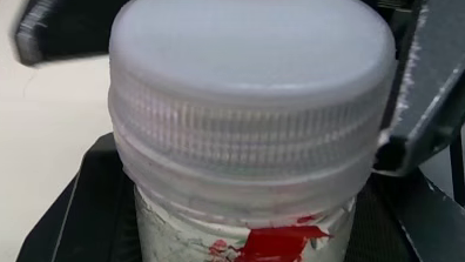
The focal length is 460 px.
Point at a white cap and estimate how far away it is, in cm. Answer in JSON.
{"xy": [195, 75], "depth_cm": 5.2}
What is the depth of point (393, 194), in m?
0.062
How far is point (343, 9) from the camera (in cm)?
6.2
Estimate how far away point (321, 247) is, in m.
0.060
